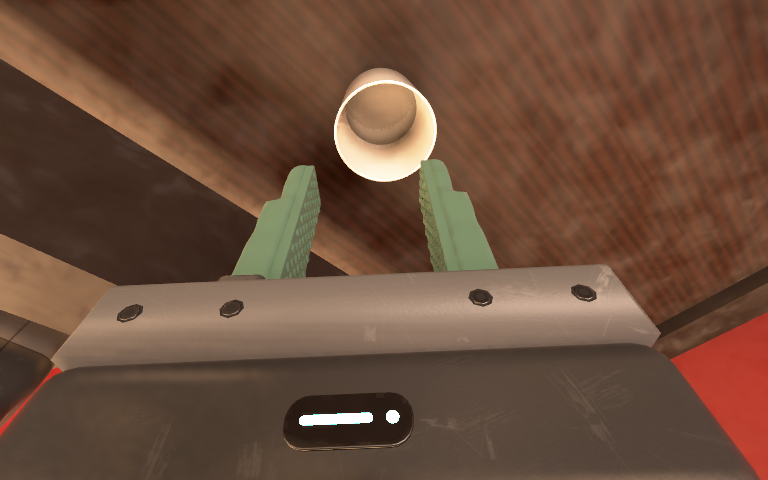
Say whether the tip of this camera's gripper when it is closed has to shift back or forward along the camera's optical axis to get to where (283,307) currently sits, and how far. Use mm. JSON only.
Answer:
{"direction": "back", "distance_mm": 89}

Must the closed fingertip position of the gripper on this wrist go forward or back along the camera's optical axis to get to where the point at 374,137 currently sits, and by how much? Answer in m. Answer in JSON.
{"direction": "forward", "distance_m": 0.186}

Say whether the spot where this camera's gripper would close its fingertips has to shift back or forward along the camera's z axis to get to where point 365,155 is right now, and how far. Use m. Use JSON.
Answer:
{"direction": "forward", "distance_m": 0.165}

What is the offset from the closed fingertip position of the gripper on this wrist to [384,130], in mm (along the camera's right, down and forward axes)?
(7, -79, 182)

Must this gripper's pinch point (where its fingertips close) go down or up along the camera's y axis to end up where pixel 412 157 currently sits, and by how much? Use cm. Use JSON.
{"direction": "up", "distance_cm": 4.6}

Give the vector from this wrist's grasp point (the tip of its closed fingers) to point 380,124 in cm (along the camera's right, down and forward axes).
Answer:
(0.3, -8.4, 17.9)

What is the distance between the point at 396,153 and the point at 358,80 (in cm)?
7.2

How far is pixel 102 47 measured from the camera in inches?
11.72

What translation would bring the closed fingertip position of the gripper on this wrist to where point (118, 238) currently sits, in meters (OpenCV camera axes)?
(-0.158, 0.025, 0.061)

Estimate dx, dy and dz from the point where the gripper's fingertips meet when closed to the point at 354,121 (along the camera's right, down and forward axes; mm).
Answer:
(-21, -86, 175)

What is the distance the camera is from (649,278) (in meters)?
0.497

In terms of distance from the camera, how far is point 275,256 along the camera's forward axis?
0.349 ft

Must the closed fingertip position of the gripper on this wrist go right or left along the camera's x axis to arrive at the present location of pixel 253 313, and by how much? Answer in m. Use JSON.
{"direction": "left", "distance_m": 0.019}

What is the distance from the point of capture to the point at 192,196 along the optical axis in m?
0.292

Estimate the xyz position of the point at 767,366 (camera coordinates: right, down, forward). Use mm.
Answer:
(1080, 356, 1008)

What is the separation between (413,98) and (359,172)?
0.093m

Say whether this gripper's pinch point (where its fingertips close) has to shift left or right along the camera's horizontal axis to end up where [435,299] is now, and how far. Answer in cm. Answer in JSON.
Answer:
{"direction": "right", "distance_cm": 1.7}

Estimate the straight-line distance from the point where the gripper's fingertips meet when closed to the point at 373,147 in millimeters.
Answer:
194

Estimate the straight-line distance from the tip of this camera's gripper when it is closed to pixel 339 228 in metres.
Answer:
0.260

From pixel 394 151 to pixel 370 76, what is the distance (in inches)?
2.92
